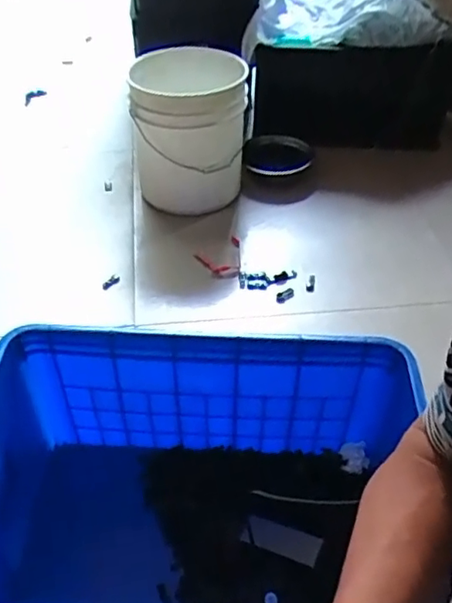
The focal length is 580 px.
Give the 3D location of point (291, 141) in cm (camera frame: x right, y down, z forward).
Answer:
(20.1, -49.1, 178.4)

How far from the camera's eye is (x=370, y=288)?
1.399 m

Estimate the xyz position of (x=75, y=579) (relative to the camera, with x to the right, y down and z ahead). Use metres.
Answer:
(-0.230, 0.424, 0.863)

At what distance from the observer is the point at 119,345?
2.896 feet

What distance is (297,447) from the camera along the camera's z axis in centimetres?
101.5

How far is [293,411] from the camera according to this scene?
3.139 feet

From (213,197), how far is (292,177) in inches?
9.53

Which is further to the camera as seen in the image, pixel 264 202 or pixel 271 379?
pixel 264 202

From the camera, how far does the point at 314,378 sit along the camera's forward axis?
0.893 meters

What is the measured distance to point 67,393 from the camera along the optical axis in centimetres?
96.2

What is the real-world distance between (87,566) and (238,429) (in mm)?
323

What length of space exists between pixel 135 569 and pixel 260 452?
0.287m

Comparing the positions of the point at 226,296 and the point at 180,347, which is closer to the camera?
the point at 180,347

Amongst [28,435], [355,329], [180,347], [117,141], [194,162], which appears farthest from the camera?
[117,141]

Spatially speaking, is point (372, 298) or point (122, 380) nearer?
point (122, 380)

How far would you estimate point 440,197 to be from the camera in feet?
5.422

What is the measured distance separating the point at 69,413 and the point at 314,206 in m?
0.948

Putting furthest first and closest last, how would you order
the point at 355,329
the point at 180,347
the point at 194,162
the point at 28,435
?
the point at 194,162, the point at 355,329, the point at 28,435, the point at 180,347

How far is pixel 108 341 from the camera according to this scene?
2.884 ft

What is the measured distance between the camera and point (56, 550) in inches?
34.69

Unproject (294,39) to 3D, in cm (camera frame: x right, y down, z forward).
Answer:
(19.8, -75.5, 169.1)

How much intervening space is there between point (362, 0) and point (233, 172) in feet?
1.855

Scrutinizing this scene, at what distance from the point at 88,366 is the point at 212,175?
0.801 metres
